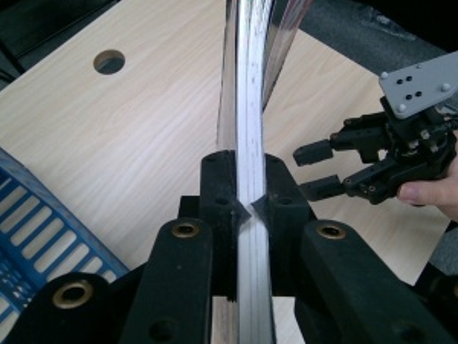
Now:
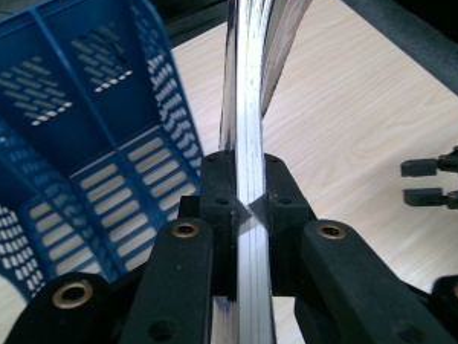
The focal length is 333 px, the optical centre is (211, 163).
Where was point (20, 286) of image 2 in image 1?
out of view
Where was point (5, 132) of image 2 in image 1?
out of view
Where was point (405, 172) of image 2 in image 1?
[300, 161]
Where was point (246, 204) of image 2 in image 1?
moved
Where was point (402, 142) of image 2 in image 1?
[302, 122]
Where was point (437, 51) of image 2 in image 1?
[340, 10]
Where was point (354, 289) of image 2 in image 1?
on the gripper
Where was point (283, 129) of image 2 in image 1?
[169, 137]
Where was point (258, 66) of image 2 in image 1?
moved
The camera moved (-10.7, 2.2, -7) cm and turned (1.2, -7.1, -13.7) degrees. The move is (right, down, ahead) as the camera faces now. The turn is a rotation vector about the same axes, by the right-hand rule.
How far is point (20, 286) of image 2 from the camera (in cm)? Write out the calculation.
Same point in image 1: out of view, so can't triangulate
Estimated depth: about 36.0 cm
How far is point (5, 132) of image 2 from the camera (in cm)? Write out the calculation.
Same point in image 1: out of view, so can't triangulate
Estimated depth: about 31.7 cm
